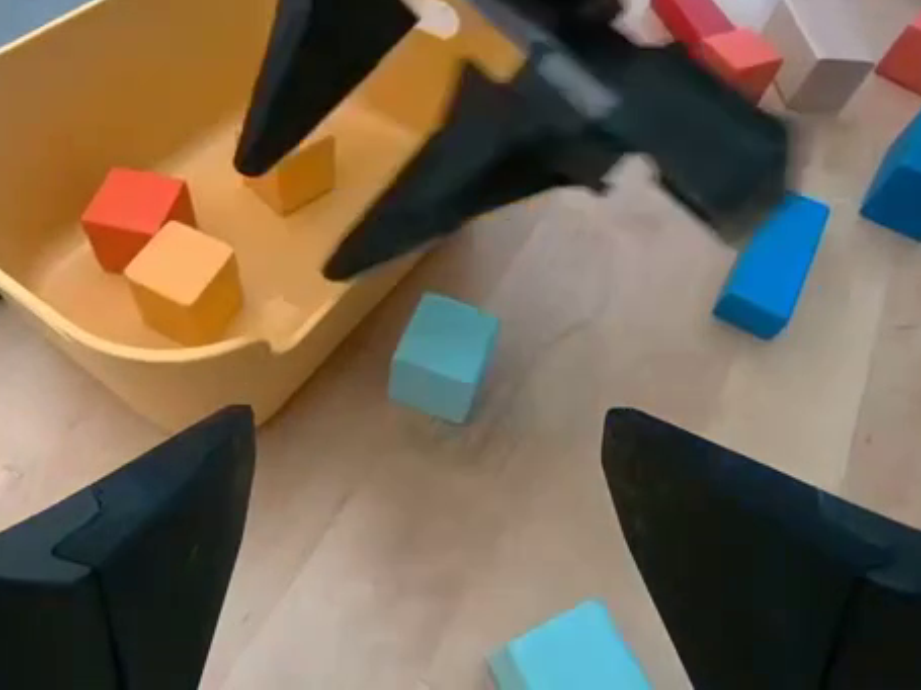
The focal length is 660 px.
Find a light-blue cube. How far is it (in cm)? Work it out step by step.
Location: (440, 357)
Edge pixels: (422, 411), (462, 303)
Apparent size = √((462 - 422)² + (411 - 303)²) = 115 px
True size ≈ 4.0 cm
Distance from the camera = focal length · true size / apparent size = 660 · 4.0 / 115 = 23.0 cm
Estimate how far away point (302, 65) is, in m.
0.194
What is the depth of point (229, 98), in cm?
30.5
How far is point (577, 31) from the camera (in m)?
0.152
